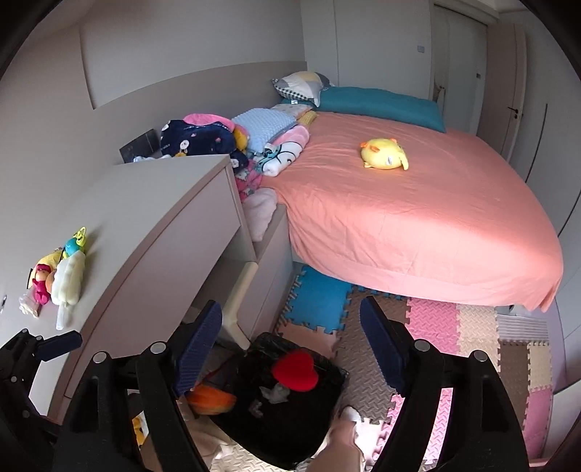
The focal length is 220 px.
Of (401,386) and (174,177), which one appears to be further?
(174,177)

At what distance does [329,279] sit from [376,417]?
0.681 meters

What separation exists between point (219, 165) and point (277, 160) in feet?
1.641

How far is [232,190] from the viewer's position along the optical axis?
448 mm

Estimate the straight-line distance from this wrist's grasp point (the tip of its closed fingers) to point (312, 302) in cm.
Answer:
90.4

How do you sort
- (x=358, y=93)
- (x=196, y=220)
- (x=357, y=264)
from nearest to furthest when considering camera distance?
(x=196, y=220) < (x=357, y=264) < (x=358, y=93)

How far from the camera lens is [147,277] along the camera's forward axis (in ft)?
0.874

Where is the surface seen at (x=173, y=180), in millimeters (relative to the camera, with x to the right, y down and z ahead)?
(-214, -118, 358)

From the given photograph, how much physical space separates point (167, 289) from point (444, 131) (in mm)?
2024

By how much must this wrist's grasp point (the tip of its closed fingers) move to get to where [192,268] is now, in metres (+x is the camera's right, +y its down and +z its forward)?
(-0.174, 0.006, 0.239)

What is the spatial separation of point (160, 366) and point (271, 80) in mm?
1926

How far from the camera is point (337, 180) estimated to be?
0.817m

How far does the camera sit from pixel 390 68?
6.108 ft

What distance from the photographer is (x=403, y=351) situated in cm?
7.1

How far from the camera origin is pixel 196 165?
38.7 cm

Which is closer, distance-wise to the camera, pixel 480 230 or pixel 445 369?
pixel 445 369

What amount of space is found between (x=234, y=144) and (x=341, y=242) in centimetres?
51.3

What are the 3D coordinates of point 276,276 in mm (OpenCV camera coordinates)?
(-50, 119, 831)

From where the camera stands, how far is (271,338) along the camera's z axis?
663 mm

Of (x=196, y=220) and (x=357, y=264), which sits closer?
(x=196, y=220)

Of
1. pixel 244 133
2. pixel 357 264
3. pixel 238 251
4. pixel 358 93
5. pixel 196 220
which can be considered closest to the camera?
pixel 196 220

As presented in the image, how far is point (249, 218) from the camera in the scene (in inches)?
27.16

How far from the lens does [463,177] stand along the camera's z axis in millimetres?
822

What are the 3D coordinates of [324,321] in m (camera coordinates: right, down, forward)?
(0.149, 0.334, 0.929)

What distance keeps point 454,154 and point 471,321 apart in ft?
3.161

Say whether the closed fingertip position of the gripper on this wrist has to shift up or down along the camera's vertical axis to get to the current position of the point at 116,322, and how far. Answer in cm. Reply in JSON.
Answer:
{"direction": "down", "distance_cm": 6.4}

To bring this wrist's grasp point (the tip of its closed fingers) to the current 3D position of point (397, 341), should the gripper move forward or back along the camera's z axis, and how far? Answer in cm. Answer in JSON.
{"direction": "back", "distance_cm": 5.3}
